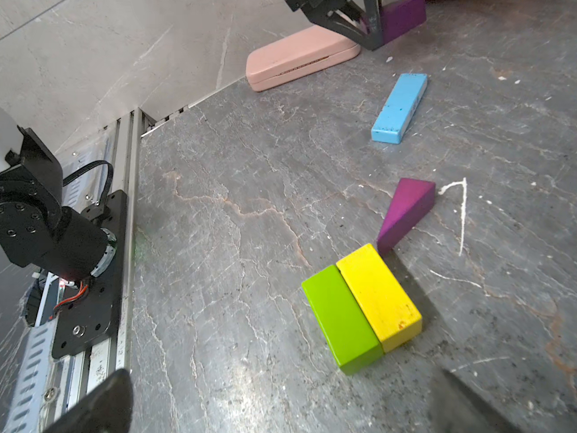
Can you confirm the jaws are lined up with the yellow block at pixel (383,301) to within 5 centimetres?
No
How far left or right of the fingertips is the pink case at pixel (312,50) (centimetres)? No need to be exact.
right 3
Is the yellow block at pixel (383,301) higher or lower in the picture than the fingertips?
Higher
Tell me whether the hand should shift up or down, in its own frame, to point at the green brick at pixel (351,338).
down
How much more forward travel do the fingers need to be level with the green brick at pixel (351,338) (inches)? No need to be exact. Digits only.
3
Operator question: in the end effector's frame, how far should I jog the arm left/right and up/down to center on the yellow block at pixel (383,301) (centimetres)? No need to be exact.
right 6; down 5
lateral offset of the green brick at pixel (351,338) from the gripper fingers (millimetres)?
right 39
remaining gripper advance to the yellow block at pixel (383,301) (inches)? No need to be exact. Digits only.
3
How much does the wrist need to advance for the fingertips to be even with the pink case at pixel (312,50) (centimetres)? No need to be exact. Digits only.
39
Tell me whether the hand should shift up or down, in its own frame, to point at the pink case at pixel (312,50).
up
